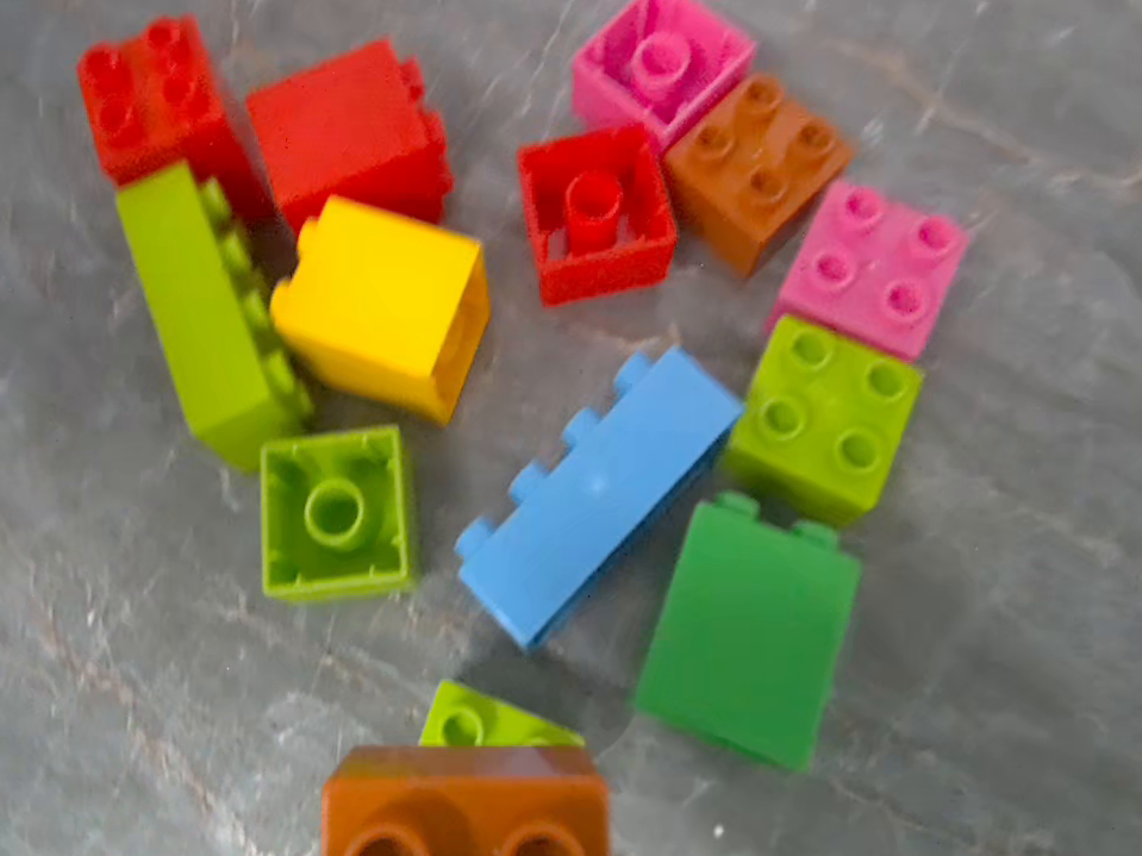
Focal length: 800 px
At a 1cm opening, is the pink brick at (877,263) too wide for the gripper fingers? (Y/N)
Y
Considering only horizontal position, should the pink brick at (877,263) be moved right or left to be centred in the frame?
left
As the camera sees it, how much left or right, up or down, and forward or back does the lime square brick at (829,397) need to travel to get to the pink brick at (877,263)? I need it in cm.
1.4 to the right; 2.9 up; 0.8 forward
